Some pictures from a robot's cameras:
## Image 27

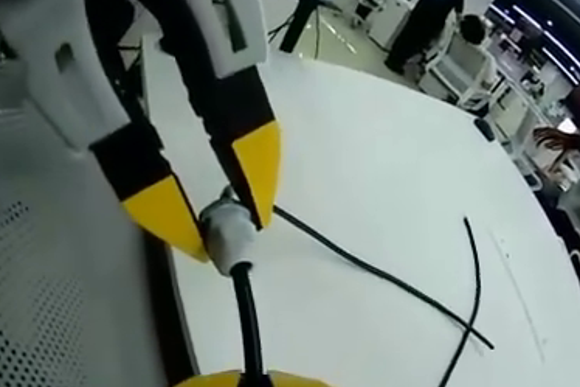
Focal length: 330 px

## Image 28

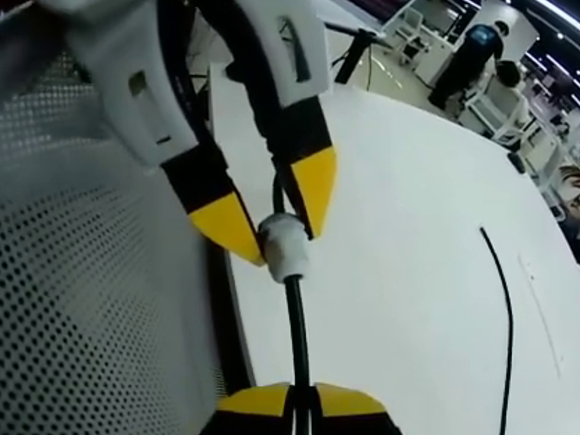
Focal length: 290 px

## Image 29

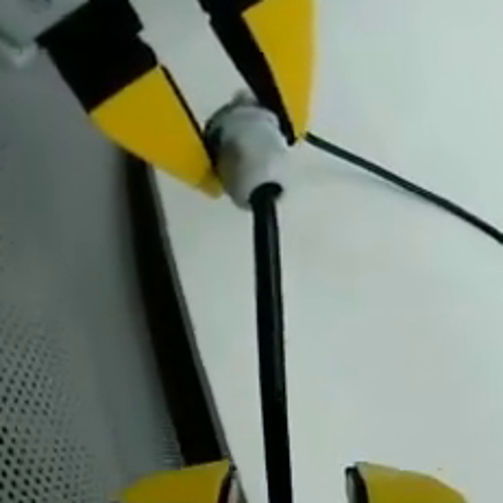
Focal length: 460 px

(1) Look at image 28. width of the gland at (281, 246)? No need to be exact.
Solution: ~2 centimeters
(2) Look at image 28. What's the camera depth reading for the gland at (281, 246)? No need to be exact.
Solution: ~12 centimeters
